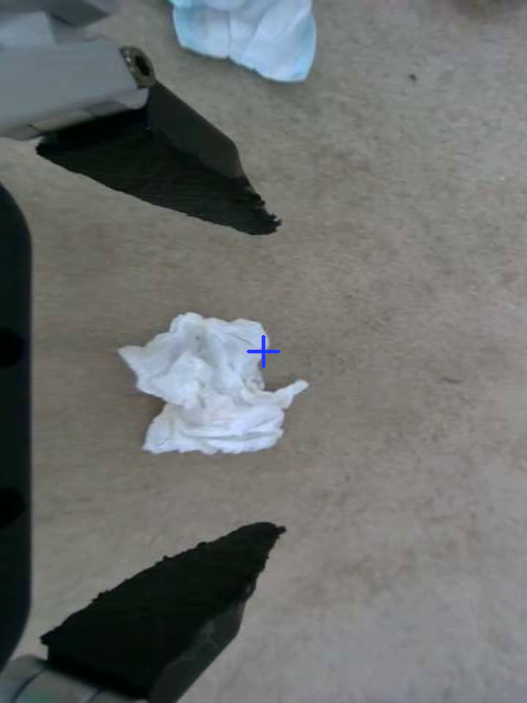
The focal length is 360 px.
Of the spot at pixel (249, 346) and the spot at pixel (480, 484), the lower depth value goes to the spot at pixel (249, 346).
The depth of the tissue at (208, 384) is 28 cm.
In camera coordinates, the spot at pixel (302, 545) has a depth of 30 cm.
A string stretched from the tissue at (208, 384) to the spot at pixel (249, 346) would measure 4 cm.
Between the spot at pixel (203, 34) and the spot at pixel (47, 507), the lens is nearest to the spot at pixel (47, 507).
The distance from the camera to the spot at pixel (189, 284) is 29 cm.
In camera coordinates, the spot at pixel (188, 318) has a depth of 27 cm.
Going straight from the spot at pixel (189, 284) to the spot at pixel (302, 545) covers 23 cm.
